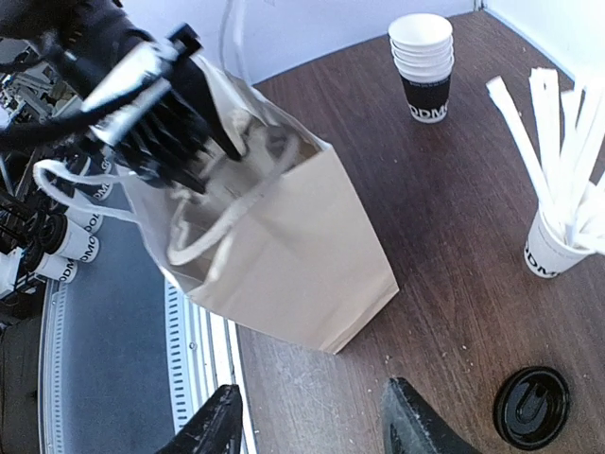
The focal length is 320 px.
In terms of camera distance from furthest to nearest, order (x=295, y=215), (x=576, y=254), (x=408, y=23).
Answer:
(x=408, y=23) → (x=576, y=254) → (x=295, y=215)

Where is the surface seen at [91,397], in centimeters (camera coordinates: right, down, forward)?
(-39.8, 31.9, 43.9)

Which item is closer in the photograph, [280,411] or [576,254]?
[576,254]

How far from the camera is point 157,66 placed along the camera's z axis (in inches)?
4.59

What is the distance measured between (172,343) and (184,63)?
0.413 m

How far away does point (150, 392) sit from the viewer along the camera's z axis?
410 millimetres

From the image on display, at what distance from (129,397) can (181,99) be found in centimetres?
50.9

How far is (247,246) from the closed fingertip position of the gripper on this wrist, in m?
0.096

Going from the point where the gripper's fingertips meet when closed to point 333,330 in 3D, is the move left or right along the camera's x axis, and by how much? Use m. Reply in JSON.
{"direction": "right", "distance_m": 0.025}

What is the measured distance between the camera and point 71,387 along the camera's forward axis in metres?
0.463

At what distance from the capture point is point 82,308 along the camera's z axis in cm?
54.5

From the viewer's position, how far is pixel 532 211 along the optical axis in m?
0.357

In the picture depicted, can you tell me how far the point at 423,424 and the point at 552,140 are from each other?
276 mm

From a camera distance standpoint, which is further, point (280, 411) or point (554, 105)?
point (280, 411)

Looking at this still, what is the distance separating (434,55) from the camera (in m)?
0.357

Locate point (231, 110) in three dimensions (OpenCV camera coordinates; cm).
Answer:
(-6.6, -10.0, 26.4)

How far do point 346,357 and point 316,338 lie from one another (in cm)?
8.9

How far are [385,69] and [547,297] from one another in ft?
1.633

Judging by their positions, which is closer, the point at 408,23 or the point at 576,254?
the point at 576,254

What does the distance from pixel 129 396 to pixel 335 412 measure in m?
0.339

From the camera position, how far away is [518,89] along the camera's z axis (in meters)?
0.452

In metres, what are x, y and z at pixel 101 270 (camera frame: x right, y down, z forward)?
(-0.431, 0.097, 0.574)

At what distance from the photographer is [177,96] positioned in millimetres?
113

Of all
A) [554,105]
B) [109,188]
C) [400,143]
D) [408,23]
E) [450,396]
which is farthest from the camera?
[109,188]

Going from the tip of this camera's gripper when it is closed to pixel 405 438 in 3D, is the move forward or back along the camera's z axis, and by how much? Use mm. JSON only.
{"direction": "back", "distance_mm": 19}

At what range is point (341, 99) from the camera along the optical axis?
1.868 feet

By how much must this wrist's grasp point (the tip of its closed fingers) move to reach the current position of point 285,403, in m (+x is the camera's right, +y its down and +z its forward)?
(-0.029, 0.165, 0.260)
